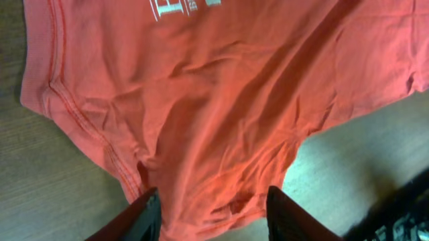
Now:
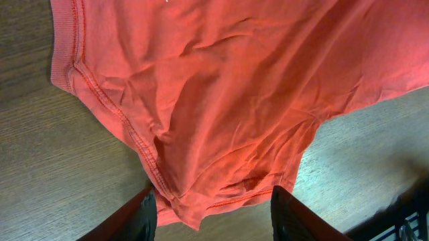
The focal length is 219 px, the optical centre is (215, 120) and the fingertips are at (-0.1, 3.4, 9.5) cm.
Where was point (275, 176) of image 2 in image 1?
[260, 196]
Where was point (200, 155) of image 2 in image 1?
[189, 182]
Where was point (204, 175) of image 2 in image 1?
[192, 202]
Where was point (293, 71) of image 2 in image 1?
[279, 94]
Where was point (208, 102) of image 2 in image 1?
[197, 126]
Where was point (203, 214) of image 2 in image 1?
out of view
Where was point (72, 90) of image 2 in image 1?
[47, 113]
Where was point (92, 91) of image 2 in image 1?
[70, 113]
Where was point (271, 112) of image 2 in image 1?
[259, 135]
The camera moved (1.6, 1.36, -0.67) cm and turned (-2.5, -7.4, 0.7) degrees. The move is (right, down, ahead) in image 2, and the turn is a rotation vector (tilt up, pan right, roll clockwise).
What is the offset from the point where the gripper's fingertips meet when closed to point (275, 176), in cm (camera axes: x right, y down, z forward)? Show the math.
Same point in image 1: (260, 196)
Lens distortion: small
Corrected for the turn = (260, 196) rotated by (2.5, 7.4, -0.7) degrees = (290, 187)
Shift in x = 290 - 275 = 15 px
Pixels from centre = 290 - 215 = 75 px
Depth = (focal length · move right - pixels from centre · move ahead) / shift = (219 · 1.6 - 75 · (-0.67)) / 15 = (350.4 - (-50.25)) / 15 = 400.65 / 15 = 26.7 cm
Right of the camera = (x - centre x) · depth / focal length = (275 - 215) · 26.7 / 219 = 7.3 cm
Down from the camera = (y - centre y) · depth / focal length = (176 - 120) · 26.7 / 219 = 6.8 cm
From the fingertips = (right, down, depth) - fingertips = (7.3, 6.8, 26.7) - (-0.1, 3.4, 9.5) = (7.4, 3.4, 17.2) cm
Would closing now pinch that exact spot? no
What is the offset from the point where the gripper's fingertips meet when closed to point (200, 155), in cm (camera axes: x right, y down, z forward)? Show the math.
Same point in image 1: (189, 182)
Lens distortion: small
Corrected for the turn = (189, 182) rotated by (2.5, 7.4, -0.7) degrees = (218, 172)
Shift in x = 218 - 200 = 18 px
Pixels from centre = 218 - 215 = 3 px
Depth = (focal length · move right - pixels from centre · move ahead) / shift = (219 · 1.6 - 3 · (-0.67)) / 18 = (350.4 - (-2.01)) / 18 = 352.41 / 18 = 19.6 cm
Right of the camera = (x - centre x) · depth / focal length = (200 - 215) · 19.6 / 219 = -1.3 cm
Down from the camera = (y - centre y) · depth / focal length = (155 - 120) · 19.6 / 219 = 3.1 cm
From the fingertips = (right, down, depth) - fingertips = (-1.3, 3.1, 19.6) - (-0.1, 3.4, 9.5) = (-1.2, -0.3, 10.1) cm
Would closing now pinch that exact spot? no
